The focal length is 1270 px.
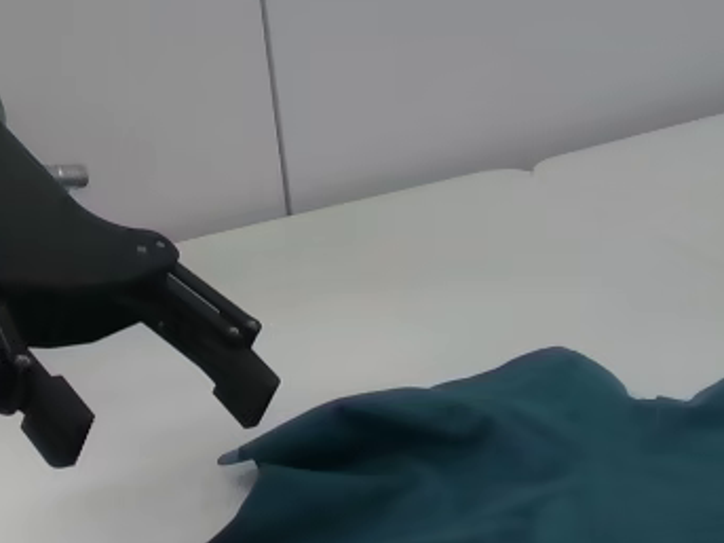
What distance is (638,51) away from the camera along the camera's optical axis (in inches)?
37.58

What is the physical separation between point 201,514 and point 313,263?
280mm

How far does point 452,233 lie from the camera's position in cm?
83.6

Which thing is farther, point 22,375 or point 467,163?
point 467,163

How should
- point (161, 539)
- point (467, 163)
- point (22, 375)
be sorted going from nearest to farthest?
point (22, 375) < point (161, 539) < point (467, 163)

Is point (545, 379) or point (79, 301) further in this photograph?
point (545, 379)

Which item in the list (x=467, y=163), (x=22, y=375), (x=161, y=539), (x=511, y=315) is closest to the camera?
(x=22, y=375)

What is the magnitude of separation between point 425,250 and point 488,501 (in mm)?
292

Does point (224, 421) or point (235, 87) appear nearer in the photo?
point (224, 421)

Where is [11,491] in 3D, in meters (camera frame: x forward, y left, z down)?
(0.595, 0.166, 0.104)

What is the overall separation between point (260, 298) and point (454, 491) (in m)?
0.25

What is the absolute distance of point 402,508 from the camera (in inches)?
21.52

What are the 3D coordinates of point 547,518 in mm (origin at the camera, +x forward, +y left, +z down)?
(528, -75, 100)

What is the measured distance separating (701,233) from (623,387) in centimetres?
20.5

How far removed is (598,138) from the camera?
0.97 metres

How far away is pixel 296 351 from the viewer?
2.300ft

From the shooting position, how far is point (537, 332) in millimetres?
695

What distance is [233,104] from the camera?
855 mm

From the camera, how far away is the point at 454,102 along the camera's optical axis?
3.004 feet

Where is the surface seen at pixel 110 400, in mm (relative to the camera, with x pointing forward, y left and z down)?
(670, 133, 69)

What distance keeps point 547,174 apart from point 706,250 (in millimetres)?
173

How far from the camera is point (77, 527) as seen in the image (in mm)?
562

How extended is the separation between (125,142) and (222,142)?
0.07 meters
